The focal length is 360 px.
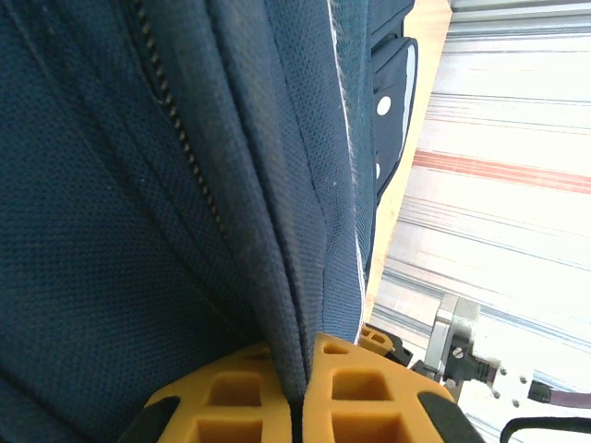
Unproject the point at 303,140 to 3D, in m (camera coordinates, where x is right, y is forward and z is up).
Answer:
(0.002, 0.065, 0.014)

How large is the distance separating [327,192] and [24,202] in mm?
51

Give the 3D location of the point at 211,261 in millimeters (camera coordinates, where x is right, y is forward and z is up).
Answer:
(-15, 66, -8)

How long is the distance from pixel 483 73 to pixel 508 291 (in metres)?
0.362

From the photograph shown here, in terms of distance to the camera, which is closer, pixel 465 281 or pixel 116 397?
pixel 116 397

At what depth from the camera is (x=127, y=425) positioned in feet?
0.214

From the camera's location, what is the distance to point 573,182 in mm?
528

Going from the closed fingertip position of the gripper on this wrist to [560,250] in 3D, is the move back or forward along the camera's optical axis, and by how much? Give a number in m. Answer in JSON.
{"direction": "forward", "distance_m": 0.441}

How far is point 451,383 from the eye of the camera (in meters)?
0.211

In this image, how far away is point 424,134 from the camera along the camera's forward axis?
25.60 inches

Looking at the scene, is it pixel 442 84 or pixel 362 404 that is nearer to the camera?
pixel 362 404

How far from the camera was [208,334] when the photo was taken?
7.3cm

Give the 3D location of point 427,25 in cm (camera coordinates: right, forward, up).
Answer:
(19.4, 51.1, 27.8)

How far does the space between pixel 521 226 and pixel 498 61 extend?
0.273m

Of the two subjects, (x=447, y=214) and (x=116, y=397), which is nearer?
(x=116, y=397)

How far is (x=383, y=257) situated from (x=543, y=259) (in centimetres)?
23.9

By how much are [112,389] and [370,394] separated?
0.159 feet

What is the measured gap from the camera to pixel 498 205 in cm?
58.3

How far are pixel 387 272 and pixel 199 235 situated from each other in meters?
0.658

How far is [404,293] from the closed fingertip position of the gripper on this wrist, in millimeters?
615

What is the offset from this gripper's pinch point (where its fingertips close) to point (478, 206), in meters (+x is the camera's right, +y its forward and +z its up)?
(0.312, 0.505, 0.056)

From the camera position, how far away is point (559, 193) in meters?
0.537

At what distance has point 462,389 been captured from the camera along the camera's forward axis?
0.209 m

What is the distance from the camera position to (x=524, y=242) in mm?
560

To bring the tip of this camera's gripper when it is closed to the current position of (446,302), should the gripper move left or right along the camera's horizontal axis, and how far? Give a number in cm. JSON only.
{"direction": "right", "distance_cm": 9.6}
